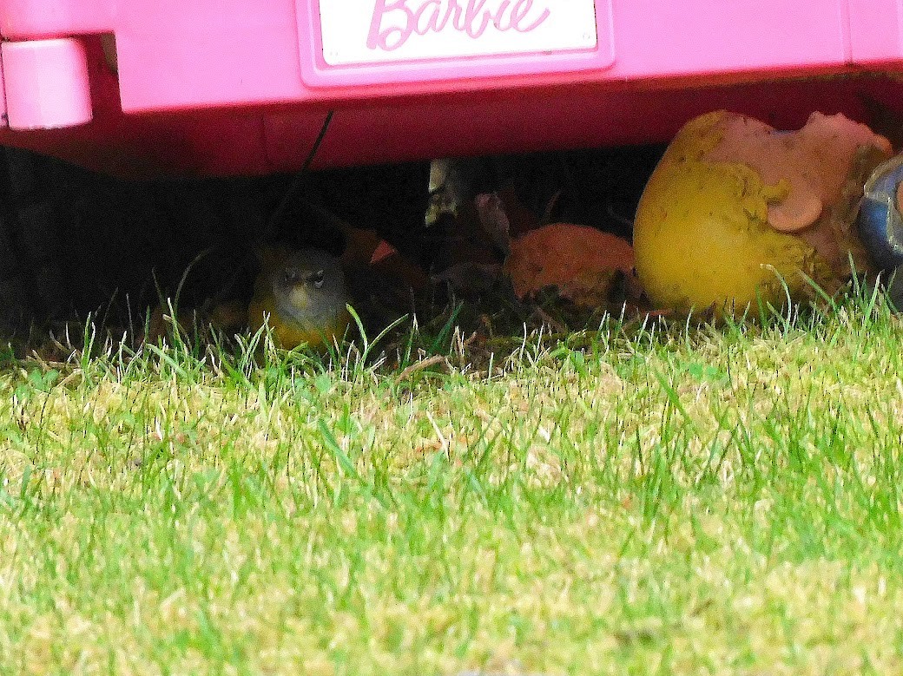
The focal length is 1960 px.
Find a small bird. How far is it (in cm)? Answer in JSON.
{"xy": [299, 298], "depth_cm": 96.7}
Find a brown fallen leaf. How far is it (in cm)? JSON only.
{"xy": [569, 263], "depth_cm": 102.4}
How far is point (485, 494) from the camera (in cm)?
72.0
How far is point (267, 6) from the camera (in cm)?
78.9
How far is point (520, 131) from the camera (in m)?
1.015
